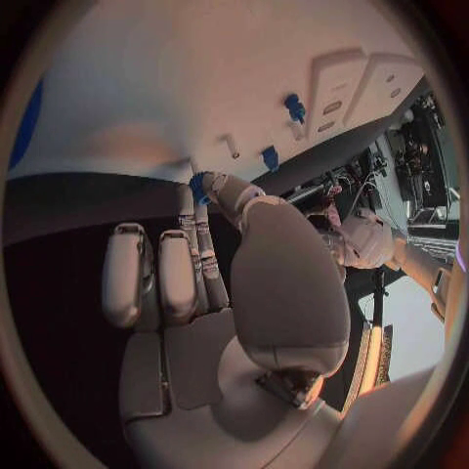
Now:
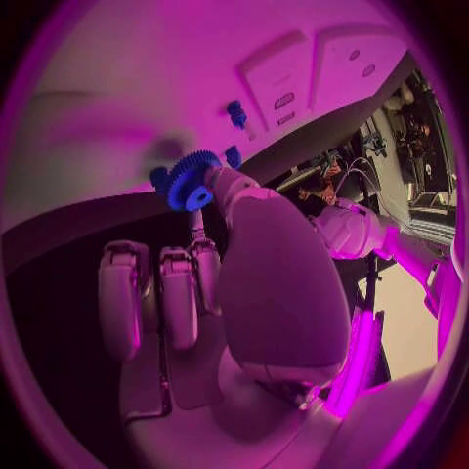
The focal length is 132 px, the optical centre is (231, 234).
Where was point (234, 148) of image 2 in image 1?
[272, 148]
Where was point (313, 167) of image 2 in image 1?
[316, 186]
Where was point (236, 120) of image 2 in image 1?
[296, 114]
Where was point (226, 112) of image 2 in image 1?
[283, 105]
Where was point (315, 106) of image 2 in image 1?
[349, 120]
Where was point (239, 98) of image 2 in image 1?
[299, 93]
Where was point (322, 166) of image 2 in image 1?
[325, 185]
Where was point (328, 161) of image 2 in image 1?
[332, 180]
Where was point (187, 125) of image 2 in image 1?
[247, 102]
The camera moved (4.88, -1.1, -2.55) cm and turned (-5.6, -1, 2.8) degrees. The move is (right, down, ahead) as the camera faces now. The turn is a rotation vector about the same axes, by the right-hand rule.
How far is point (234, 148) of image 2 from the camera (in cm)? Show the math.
Match in image 1: (272, 148)
Lens distortion: too large to triangulate
Estimated depth ≈ 17.0 cm
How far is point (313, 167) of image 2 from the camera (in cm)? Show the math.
Match in image 1: (316, 186)
Lens distortion: too large to triangulate
Estimated depth ≈ 120.4 cm
